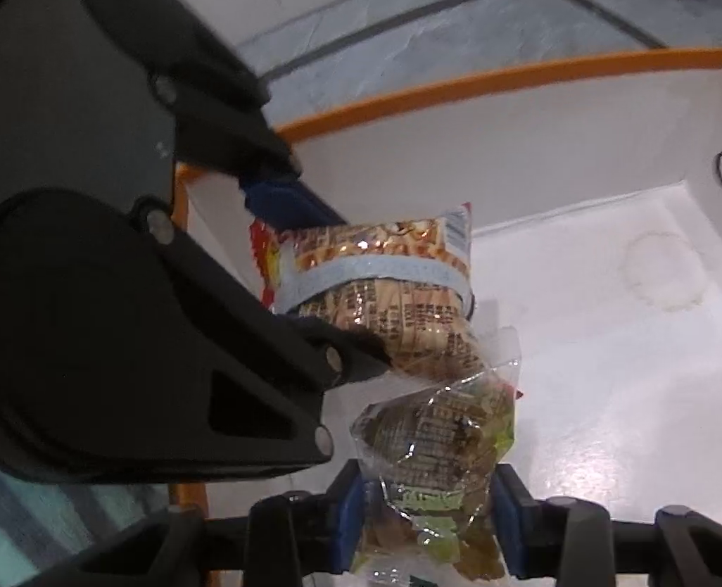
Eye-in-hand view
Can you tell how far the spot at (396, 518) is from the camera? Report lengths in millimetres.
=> Measured from the camera, the spot at (396, 518) is 122 millimeters away.
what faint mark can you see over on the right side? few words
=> A faint brownish ring
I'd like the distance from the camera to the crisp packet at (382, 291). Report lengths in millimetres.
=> Along the camera's viewing axis, the crisp packet at (382, 291) is 161 millimeters out.
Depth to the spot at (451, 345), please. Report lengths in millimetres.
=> The estimated depth of the spot at (451, 345) from the camera is 153 millimeters.
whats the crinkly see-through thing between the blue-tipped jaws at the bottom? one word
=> Packet
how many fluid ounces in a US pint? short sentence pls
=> There are 16 US fluid ounces in a US pint.
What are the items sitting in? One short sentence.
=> They are in a white tray with an orange rim.
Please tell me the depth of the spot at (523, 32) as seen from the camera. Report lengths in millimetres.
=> The range from the camera to the spot at (523, 32) is 1072 millimeters.
